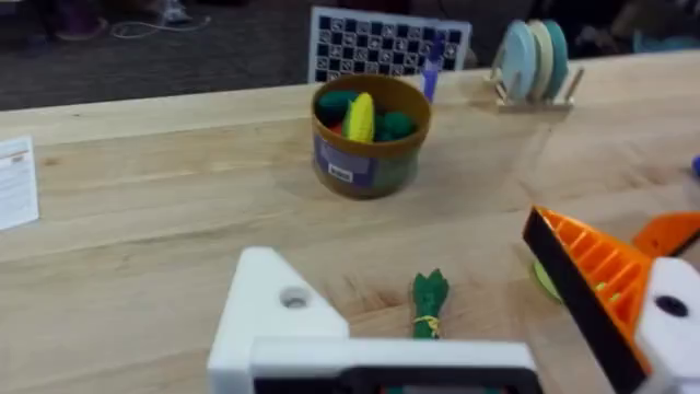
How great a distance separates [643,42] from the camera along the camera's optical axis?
213.9 centimetres

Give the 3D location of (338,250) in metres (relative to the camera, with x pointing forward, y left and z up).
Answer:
(0.445, 0.010, -0.055)

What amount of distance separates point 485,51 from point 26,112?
2.62m

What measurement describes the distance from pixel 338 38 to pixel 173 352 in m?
1.53

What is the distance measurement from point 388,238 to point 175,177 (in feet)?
0.93

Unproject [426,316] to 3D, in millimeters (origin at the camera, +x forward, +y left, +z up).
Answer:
(376, -74, -109)

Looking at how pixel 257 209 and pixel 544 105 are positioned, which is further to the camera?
pixel 544 105

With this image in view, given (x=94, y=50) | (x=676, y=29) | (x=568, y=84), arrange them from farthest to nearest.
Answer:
(x=94, y=50)
(x=676, y=29)
(x=568, y=84)

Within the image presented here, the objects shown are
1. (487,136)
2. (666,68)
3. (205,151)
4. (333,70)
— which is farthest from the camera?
(333,70)

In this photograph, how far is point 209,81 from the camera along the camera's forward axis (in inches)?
91.18

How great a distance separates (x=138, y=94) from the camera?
2200 mm

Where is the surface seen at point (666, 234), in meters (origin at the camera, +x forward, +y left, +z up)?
(0.433, -0.348, -0.037)

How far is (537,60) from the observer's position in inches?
22.41

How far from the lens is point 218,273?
1.378ft

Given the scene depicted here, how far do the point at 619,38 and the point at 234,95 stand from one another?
245.6cm

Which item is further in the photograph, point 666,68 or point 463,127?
point 666,68

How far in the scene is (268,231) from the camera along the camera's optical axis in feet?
1.51

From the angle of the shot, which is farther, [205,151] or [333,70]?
[333,70]

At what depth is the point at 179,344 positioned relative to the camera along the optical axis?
36.8cm

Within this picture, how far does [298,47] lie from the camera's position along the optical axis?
2.63m

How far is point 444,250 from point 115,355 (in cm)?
34.3

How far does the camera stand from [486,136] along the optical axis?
0.59 meters

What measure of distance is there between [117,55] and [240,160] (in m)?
2.45
